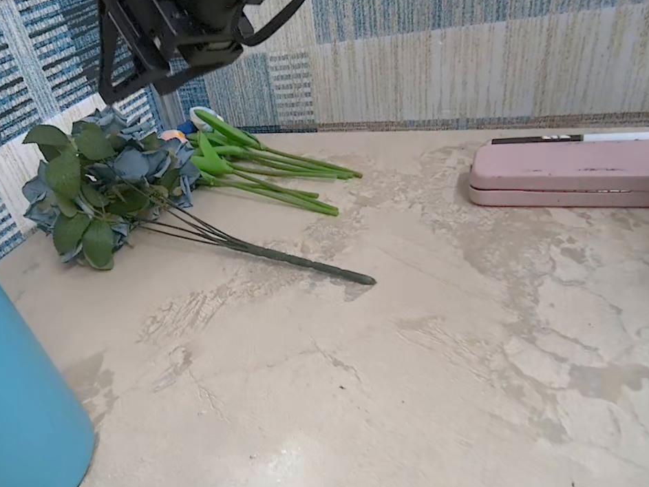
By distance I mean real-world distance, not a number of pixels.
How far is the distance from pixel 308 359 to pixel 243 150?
382mm

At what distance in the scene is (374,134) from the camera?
2.205 ft

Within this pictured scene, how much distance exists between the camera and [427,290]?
39.9 cm

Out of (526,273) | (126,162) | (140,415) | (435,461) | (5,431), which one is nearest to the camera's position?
(5,431)

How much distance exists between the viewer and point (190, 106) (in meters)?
0.843

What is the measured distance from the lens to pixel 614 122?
644 mm

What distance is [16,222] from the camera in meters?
0.589

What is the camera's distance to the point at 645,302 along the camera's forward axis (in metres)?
0.366

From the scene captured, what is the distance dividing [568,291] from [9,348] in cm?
38.5

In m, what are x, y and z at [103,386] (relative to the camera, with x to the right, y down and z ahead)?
(-0.181, 0.109, 0.343)

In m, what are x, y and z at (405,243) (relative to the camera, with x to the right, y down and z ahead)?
(0.069, 0.002, 0.457)

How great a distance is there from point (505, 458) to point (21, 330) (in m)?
0.288

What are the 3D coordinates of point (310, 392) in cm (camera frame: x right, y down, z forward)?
(-1.2, 9.9, 32.3)

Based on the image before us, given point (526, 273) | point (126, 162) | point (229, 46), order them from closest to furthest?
point (229, 46), point (526, 273), point (126, 162)

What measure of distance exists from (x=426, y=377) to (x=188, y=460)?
0.551ft

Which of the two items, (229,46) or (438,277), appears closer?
(229,46)

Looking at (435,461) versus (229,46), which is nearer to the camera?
(435,461)

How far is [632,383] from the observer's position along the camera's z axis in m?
0.313

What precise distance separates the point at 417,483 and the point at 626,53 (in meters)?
0.539

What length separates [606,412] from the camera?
0.297 metres

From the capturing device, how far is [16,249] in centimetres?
54.9

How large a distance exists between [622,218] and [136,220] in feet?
1.566

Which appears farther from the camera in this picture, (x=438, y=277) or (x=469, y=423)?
(x=438, y=277)
